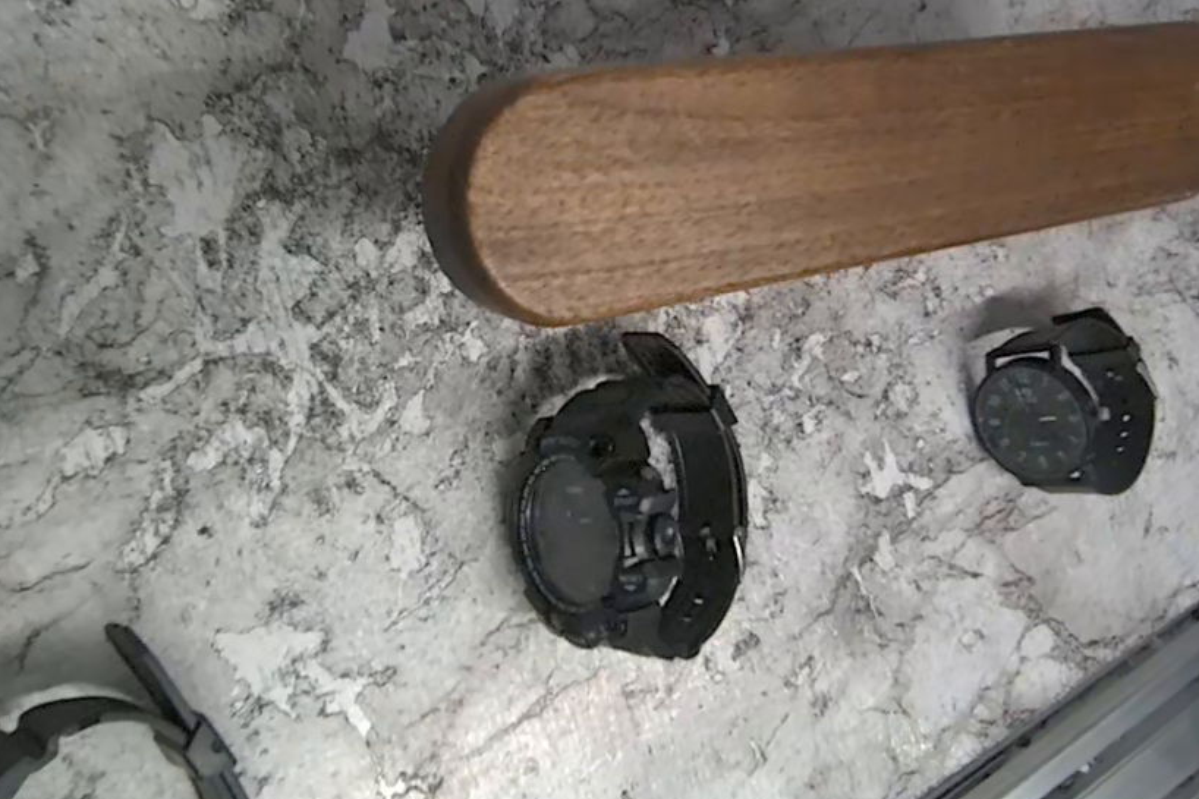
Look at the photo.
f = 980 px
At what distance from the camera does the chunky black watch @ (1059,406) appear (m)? 0.320
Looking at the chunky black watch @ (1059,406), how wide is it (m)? 0.065
